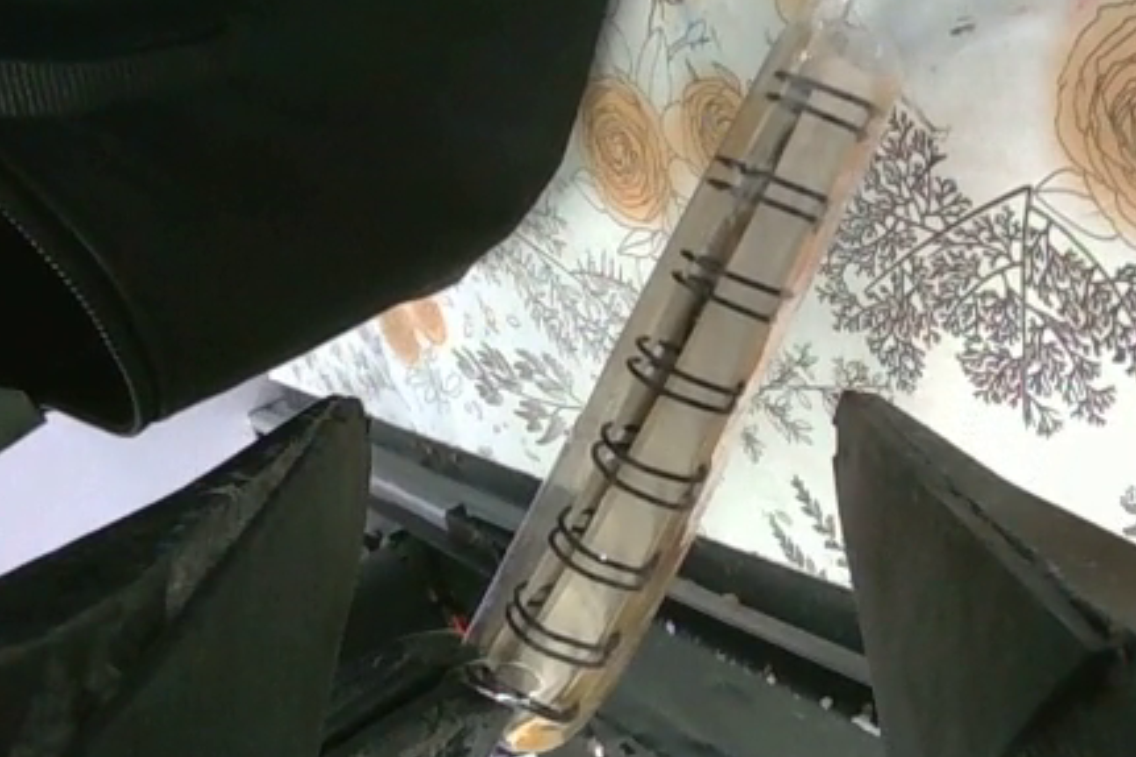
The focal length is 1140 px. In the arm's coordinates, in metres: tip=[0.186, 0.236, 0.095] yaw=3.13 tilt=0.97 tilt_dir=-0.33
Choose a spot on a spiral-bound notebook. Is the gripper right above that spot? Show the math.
Spiral-bound notebook: pixel (607, 534)
Spot straight below the gripper: (1037, 202)
Offset right in the image ≈ 0.008 m (measured in the arm's xy plane; from this camera angle, the point appears left of the landing spot)
Offset up in the image ≈ -0.013 m
Image right, in the arm's axes = (cos(yaw), sin(yaw)) = (cos(3.13), sin(3.13)) = (-1.000, 0.012)
Image up, in the arm's axes = (-sin(yaw), cos(yaw)) = (-0.012, -1.000)
Move = offset right · image right + offset up · image up = 0.008 · (-1.000, 0.012) + (-0.013) · (-0.012, -1.000) = (-0.008, 0.013) m
Target = tip + move = (0.186, 0.236) + (-0.008, 0.013) = (0.178, 0.249) m
Length of the move = √((-0.008)² + 0.013²) = 0.015 m
Lined up (within 0.02 m)? 0.015 < 0.02, so yes
